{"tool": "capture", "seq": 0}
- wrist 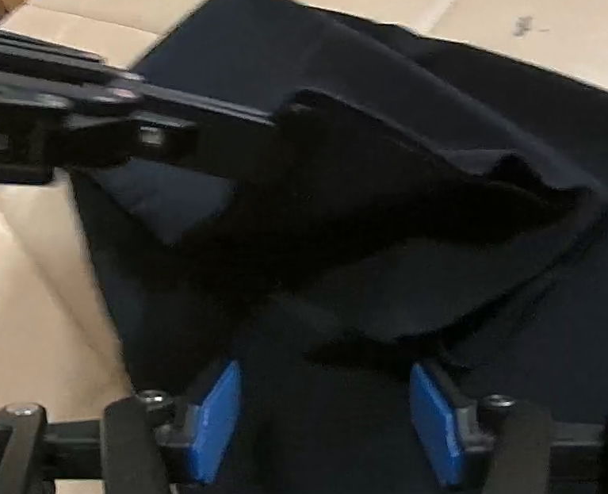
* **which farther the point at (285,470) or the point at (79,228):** the point at (79,228)
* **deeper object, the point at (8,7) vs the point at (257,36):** the point at (8,7)
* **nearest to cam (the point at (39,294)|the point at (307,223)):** the point at (307,223)
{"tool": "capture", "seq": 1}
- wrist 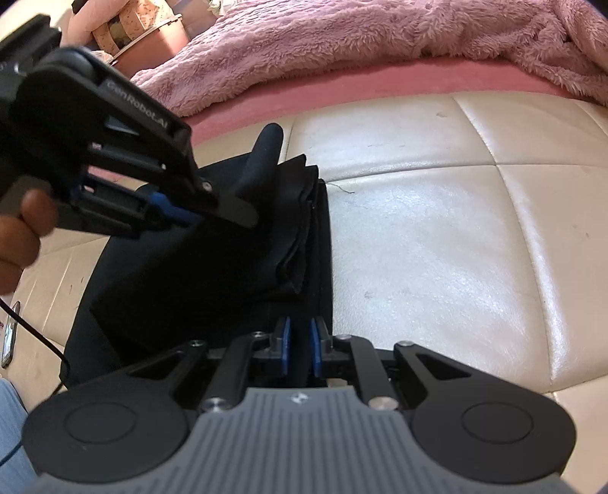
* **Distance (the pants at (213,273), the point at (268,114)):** 0.269 metres
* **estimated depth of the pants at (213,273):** 0.187 metres
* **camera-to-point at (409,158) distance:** 0.221 metres
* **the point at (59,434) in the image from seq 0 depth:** 0.089 metres
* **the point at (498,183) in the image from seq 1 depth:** 0.176 metres
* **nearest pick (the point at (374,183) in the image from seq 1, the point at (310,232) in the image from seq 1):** the point at (310,232) in the image from seq 1
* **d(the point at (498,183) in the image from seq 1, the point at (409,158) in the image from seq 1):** 0.080 metres
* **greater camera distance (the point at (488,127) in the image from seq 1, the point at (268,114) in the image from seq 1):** the point at (268,114) in the image from seq 1
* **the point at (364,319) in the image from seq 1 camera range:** 0.161 metres
